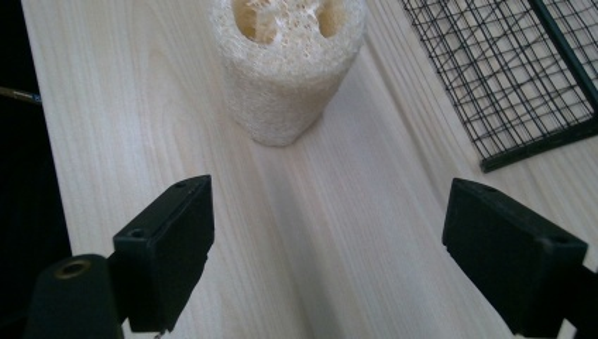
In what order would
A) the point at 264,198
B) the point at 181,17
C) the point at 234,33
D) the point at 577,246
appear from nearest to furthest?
the point at 577,246 < the point at 234,33 < the point at 264,198 < the point at 181,17

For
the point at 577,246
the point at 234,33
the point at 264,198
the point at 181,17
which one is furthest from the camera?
the point at 181,17

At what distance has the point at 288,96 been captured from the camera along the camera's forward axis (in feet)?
0.423

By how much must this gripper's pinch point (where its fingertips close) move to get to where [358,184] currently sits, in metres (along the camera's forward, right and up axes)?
(0.072, 0.028, 0.000)

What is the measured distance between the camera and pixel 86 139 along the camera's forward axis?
177mm

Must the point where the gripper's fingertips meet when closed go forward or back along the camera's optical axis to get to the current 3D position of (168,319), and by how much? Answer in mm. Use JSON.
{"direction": "back", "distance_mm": 43}

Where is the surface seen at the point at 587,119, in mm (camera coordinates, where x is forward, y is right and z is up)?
(205, 195, 34)

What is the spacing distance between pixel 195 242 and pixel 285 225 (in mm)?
95

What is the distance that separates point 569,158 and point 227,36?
0.228 metres

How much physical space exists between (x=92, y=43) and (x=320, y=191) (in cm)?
17.1

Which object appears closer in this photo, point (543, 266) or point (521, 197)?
point (543, 266)

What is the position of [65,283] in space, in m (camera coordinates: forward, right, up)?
(0.057, -0.044, -0.021)

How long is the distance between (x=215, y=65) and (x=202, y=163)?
0.212ft

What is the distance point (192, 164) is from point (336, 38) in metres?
0.108

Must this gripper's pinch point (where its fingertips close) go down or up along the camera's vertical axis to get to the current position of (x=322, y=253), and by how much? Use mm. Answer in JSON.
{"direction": "down", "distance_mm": 39}

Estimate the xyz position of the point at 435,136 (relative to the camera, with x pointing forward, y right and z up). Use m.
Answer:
(0.197, 0.088, 0.022)

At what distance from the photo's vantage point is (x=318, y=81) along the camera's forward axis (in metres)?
0.122

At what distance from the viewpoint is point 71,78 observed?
0.606 ft

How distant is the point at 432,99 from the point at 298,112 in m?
0.107

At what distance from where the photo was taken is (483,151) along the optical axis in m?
0.197

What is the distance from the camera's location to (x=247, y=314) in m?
0.162

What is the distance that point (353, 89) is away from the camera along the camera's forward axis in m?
0.199

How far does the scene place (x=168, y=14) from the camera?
20.1 centimetres

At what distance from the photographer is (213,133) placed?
184 millimetres

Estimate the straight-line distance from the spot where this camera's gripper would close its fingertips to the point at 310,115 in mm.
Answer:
57

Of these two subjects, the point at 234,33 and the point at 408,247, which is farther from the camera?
the point at 408,247

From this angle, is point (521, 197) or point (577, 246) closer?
point (577, 246)
